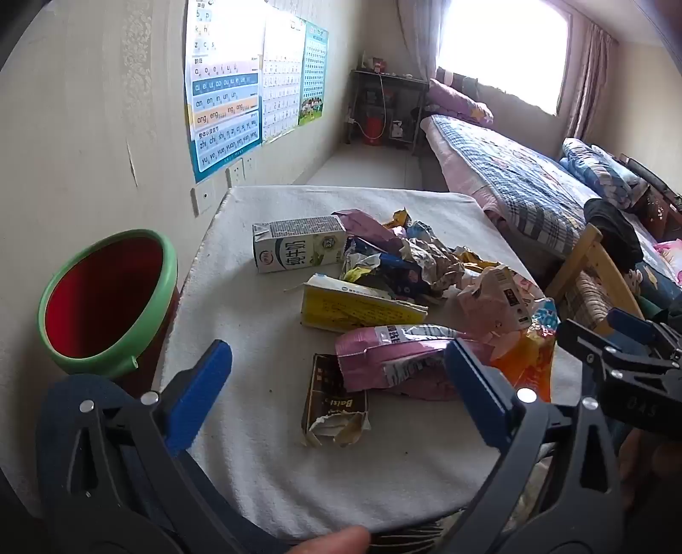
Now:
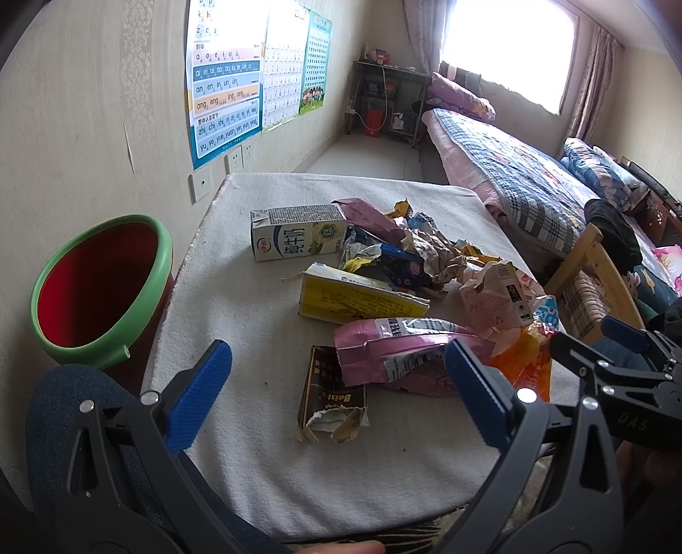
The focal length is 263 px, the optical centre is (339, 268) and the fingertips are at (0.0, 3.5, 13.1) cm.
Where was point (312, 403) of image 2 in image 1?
[315, 409]
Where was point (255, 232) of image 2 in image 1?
[257, 245]
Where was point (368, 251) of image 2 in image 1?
[368, 261]
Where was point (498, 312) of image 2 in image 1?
[497, 316]
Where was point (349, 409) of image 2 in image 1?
[351, 414]
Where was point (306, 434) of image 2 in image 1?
[310, 439]
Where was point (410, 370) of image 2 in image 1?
[410, 375]
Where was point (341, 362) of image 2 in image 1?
[342, 369]
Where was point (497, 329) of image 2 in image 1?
[496, 333]
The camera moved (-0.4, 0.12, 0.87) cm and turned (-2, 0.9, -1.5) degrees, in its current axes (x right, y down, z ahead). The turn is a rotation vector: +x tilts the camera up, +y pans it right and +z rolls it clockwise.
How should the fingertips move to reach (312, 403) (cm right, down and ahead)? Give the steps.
In image 1: (315, 409)
Lens distortion: too large to triangulate
Depth by eye ≈ 18.0 cm
Right of the camera ≈ -2.1 cm
Down from the camera ≈ 10.3 cm
From the fingertips = (right, down, depth) − fingertips = (-2.1, 10.3, 18.0) − (0.0, 3.5, 13.1) = (-2.1, 6.8, 4.9) cm
Between the fingers? no
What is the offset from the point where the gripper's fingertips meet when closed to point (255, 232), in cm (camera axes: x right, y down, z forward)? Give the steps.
In image 1: (257, 245)
Lens distortion: small
Corrected for the turn = (257, 245) rotated by (2, -0.9, 1.5) degrees = (253, 233)
Disparity in x = 253 − 255 = -2 px, too small to triangulate
Depth by eye ≈ 27.8 cm
Right of the camera ≈ -9.3 cm
Down from the camera ≈ -3.9 cm
From the fingertips = (right, down, depth) − fingertips = (-9.3, -3.9, 27.8) − (0.0, 3.5, 13.1) = (-9.3, -7.4, 14.7) cm
Between the fingers? no
